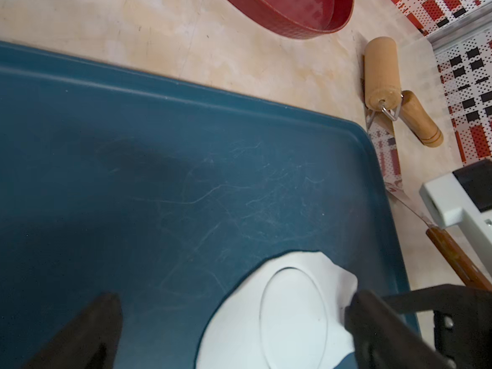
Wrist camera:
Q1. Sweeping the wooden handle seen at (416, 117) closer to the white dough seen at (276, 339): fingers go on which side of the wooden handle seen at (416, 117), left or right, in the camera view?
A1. right

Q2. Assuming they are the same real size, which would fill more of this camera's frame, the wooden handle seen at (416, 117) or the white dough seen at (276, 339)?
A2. the white dough

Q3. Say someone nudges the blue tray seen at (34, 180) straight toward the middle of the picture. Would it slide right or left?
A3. right

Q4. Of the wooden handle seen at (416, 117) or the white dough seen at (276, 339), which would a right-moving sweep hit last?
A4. the wooden handle

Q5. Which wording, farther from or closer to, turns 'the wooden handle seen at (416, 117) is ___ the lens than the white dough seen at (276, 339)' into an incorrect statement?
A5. closer to

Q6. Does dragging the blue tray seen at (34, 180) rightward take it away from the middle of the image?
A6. no

